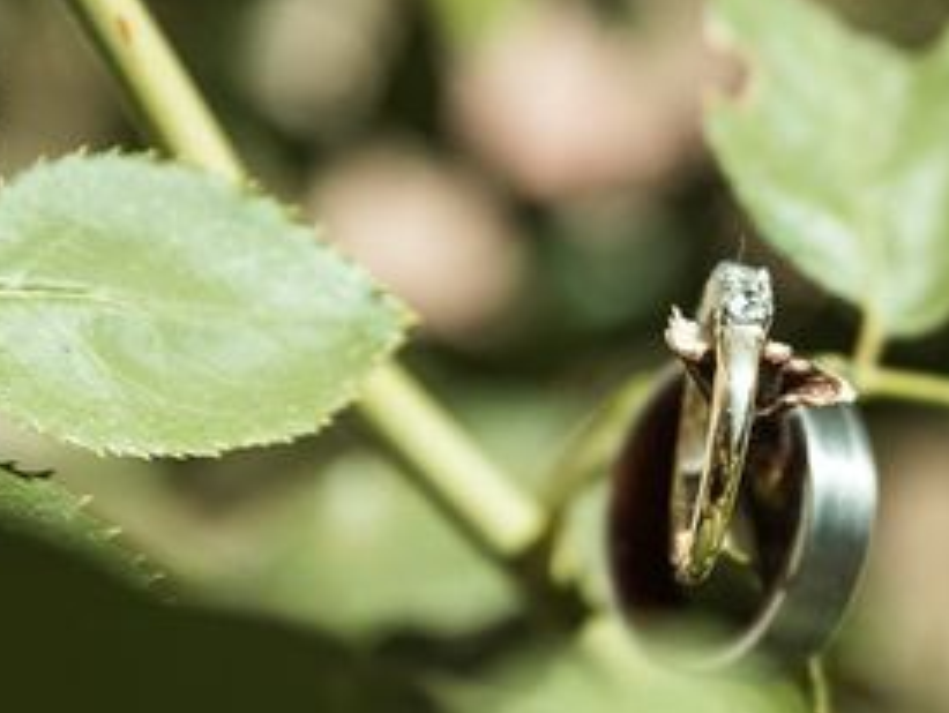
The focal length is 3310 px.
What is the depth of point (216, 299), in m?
0.251
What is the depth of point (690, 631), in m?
0.276
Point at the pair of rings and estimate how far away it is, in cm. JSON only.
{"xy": [739, 486], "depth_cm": 25.7}
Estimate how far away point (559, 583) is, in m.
0.295
